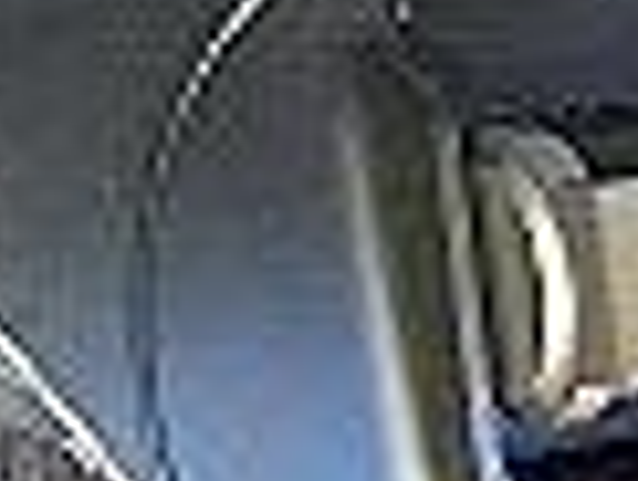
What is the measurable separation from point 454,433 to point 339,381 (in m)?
0.053

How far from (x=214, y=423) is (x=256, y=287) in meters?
0.060

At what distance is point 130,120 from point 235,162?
0.160 feet

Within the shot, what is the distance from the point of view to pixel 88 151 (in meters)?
0.395

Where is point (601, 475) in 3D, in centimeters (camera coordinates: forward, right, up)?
(45.1, 13.2, -11.0)

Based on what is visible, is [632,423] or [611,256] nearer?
[611,256]

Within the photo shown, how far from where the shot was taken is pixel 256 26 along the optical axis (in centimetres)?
42.2

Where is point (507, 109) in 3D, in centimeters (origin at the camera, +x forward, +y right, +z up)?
(47.6, 9.5, 6.7)

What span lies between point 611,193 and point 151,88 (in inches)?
7.79

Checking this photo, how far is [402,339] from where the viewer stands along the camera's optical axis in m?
0.409

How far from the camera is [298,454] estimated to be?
404 mm

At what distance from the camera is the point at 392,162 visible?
41.4 cm

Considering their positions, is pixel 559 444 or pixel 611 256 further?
pixel 559 444

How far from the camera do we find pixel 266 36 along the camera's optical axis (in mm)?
422

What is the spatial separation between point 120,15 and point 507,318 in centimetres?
21.0

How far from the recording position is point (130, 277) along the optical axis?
0.394 meters

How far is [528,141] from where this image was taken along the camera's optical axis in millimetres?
379

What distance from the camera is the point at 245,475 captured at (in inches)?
15.65

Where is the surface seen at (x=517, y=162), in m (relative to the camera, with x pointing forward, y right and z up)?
(0.374, 0.079, 0.032)

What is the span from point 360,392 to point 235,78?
14.9cm
